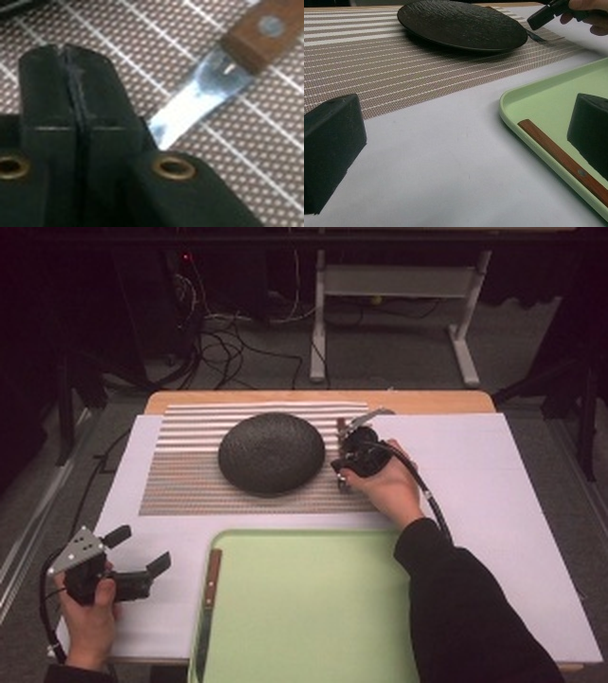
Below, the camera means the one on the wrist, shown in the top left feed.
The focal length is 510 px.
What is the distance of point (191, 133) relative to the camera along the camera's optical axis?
13.5 centimetres

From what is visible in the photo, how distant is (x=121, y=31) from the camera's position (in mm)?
140

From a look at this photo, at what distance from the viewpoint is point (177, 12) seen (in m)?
0.14

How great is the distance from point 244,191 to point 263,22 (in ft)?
0.15

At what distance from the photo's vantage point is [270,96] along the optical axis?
14.3cm

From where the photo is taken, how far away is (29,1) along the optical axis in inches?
4.36

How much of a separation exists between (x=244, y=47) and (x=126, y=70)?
0.102ft

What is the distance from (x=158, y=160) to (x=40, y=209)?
0.02 m

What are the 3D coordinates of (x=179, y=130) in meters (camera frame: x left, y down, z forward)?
(-0.006, 0.004, 0.134)

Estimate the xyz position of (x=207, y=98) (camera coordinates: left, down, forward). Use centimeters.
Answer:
(-1.3, -0.4, 13.8)

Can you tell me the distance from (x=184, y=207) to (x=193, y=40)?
0.08 meters

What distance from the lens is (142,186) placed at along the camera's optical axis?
0.07m

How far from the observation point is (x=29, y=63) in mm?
93

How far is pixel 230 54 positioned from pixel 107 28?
3.3 centimetres

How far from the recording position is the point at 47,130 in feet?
0.25

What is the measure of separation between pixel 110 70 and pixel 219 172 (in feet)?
0.17

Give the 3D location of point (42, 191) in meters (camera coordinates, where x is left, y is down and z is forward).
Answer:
(0.014, 0.010, 0.065)

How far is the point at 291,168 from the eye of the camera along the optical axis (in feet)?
0.45
